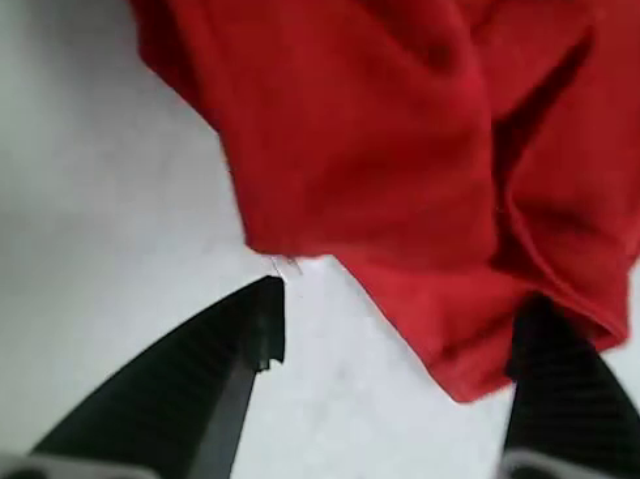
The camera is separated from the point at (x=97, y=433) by 8.6 centimeters.
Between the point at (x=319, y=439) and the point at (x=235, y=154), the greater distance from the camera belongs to the point at (x=319, y=439).
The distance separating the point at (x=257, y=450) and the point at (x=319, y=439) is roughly 2.0 centimeters.
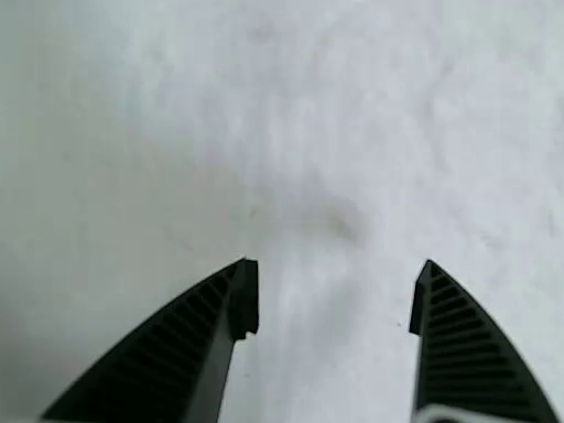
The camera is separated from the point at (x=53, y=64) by 15.9 centimeters.
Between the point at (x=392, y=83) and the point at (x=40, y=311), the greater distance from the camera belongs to the point at (x=40, y=311).
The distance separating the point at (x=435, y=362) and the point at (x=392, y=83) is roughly 8.2 centimeters.
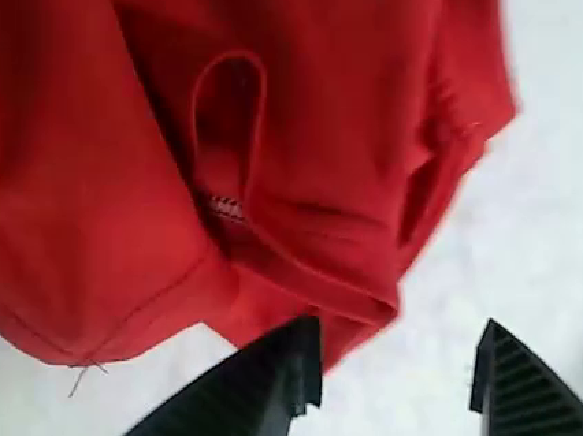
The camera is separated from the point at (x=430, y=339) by 19.5 centimeters.
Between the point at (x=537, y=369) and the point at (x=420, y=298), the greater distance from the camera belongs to the point at (x=420, y=298).
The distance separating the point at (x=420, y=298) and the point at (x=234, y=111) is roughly 8.3 centimeters.
